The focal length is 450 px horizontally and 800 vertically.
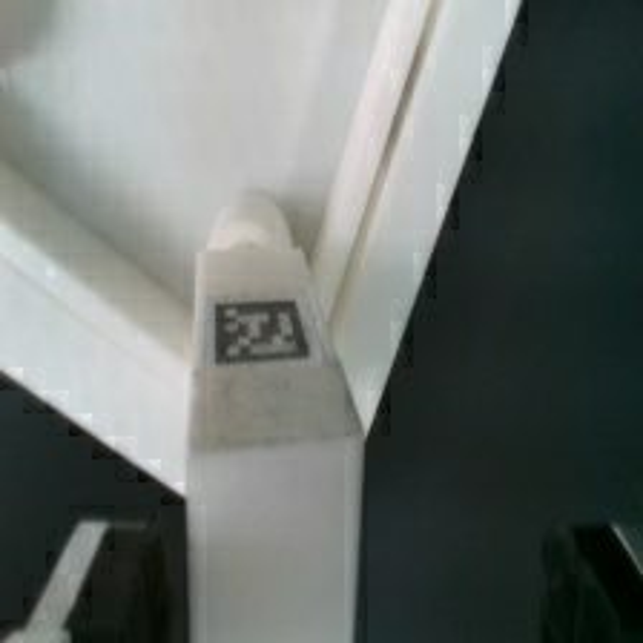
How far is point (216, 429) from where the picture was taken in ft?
0.251

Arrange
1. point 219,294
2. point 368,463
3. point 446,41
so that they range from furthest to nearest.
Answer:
1. point 368,463
2. point 446,41
3. point 219,294

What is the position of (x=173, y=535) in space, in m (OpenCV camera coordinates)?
(-0.065, 0.053, 0.195)

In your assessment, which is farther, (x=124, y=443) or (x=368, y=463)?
(x=368, y=463)

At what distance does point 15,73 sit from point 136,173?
0.134 ft

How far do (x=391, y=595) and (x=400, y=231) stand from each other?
112 millimetres

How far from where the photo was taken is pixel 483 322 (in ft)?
0.614

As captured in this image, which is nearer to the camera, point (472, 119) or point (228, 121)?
point (472, 119)

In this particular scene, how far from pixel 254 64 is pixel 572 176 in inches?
4.86

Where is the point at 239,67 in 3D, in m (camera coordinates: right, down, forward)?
(-0.030, -0.048, 0.155)

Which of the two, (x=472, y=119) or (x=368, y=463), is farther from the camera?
(x=368, y=463)

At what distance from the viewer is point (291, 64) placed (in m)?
0.156

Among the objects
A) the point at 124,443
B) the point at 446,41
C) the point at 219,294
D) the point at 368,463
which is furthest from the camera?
the point at 368,463

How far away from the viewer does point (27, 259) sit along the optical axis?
13.8 cm

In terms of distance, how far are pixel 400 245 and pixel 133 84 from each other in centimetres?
9.4

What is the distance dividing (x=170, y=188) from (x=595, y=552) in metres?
0.140

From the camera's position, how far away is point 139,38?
5.93 inches

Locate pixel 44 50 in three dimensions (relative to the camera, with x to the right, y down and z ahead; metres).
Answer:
(-0.092, -0.049, 0.149)

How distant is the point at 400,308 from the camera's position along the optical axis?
0.492 ft

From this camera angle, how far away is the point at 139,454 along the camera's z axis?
0.509 feet

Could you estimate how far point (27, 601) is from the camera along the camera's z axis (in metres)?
0.196

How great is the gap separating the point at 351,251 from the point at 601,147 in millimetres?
105

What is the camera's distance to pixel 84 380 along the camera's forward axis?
148mm
